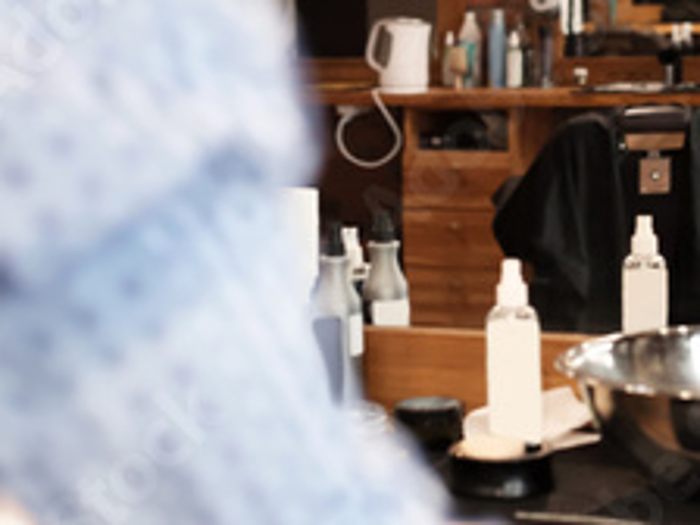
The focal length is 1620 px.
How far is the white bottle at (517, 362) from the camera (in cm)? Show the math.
Edges: (510, 258), (516, 441)
Real size ~ 22.8 cm
Apparent size = sqrt((516 - 510)**2 + (441 - 258)**2) = 183 px
Distance = focal length * real size / apparent size = 1620 * 22.8 / 183 = 201.8 cm
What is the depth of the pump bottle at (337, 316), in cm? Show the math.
Edges: (335, 226), (338, 401)
Real size ~ 23.6 cm
Apparent size = sqrt((338 - 335)**2 + (401 - 226)**2) = 175 px
Distance = focal length * real size / apparent size = 1620 * 23.6 / 175 = 218.5 cm
